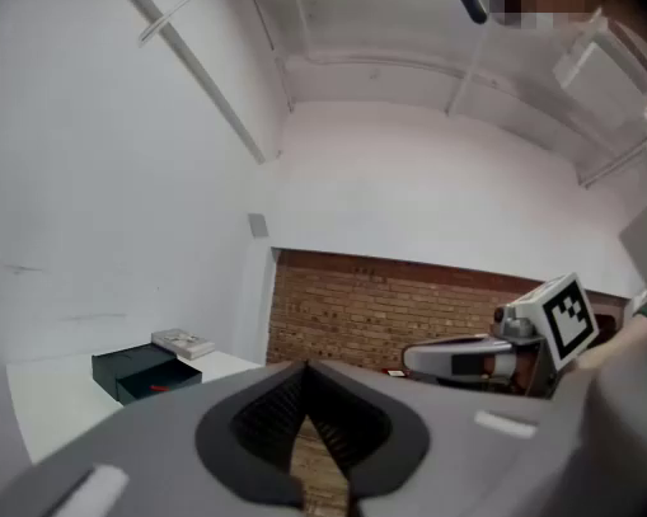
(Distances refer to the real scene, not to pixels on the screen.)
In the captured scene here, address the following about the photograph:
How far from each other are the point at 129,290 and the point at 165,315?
24.5 cm

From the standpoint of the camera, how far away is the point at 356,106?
1764 mm

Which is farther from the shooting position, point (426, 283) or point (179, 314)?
point (426, 283)

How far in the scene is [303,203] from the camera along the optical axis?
1.579 m

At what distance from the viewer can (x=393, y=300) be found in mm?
1560

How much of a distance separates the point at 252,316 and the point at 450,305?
5.513 ft

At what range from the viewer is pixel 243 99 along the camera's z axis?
102.1cm

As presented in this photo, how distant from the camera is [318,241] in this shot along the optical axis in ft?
4.971

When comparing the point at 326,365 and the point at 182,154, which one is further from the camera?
the point at 182,154

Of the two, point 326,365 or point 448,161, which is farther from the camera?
point 448,161

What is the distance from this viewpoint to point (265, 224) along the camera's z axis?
1459 millimetres

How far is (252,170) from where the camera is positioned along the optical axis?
141.6cm

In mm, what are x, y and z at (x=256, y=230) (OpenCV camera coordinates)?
(-550, -236, 1508)

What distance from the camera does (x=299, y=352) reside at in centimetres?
155.2

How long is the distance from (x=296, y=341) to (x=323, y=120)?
7.102 feet

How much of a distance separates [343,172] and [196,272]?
54.84 inches

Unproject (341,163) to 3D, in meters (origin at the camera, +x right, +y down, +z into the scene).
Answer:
(0.170, -0.847, 1.629)

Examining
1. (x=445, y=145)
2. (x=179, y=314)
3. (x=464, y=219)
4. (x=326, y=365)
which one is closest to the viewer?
(x=326, y=365)

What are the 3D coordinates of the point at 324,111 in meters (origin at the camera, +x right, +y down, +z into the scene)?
(0.051, -1.562, 1.777)

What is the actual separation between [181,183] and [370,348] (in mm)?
1743

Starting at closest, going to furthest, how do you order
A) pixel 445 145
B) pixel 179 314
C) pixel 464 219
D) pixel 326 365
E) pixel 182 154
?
pixel 326 365 → pixel 182 154 → pixel 179 314 → pixel 464 219 → pixel 445 145

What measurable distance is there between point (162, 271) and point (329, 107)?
2.165 metres

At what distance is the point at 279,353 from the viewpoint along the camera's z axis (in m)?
1.561
